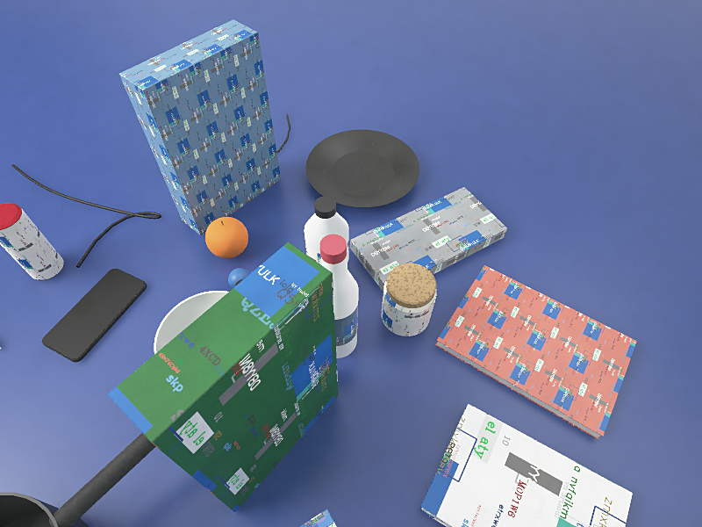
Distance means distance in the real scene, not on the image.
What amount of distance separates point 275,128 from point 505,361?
66.5cm

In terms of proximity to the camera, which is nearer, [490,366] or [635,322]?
[490,366]

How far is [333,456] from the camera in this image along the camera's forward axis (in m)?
0.609

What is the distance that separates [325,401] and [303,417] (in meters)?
0.051

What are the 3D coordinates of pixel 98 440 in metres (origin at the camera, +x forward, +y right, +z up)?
(0.619, -0.334, -0.234)

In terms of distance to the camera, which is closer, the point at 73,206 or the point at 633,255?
the point at 633,255

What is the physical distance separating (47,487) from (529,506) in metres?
0.593

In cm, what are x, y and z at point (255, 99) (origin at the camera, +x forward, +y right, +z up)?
(74.9, -15.2, 26.2)

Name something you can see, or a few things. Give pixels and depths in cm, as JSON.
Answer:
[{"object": "can", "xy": [27, 243], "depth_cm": 70.3}, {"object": "jar", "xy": [408, 299], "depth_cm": 63.9}, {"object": "box", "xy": [208, 121], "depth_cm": 70.1}, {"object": "plate", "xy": [362, 168], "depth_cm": 92.7}]

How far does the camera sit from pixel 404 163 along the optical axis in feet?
3.024

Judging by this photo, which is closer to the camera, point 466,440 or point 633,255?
point 466,440

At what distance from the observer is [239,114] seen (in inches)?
29.10

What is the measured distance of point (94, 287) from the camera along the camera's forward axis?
0.752m

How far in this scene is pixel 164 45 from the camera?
3.945 feet

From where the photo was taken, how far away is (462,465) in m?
0.584

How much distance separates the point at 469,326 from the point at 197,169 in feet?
1.595

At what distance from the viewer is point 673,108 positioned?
105.3cm

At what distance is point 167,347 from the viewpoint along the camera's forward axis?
372 mm
